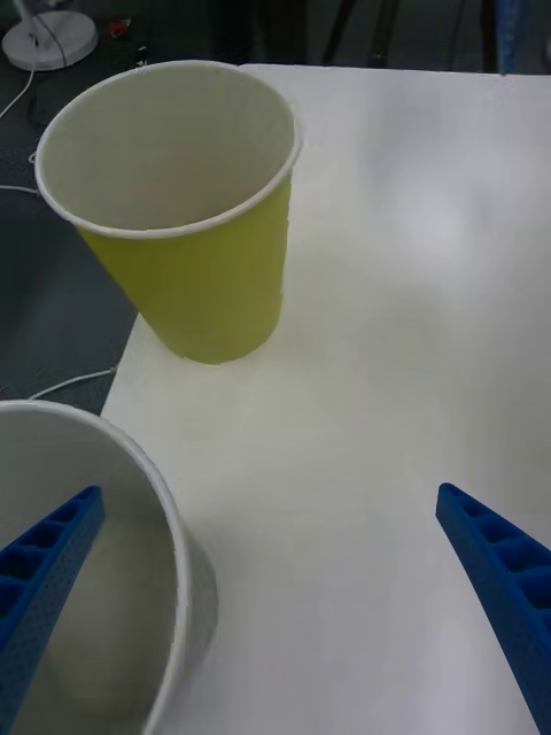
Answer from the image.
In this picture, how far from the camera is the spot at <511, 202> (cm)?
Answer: ~61.9 cm.
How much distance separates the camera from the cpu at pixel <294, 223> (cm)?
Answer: I can't find the cpu in this picture.
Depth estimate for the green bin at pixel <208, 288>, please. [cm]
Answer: ~36.9 cm.
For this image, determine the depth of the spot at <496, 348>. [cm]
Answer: ~51.5 cm.
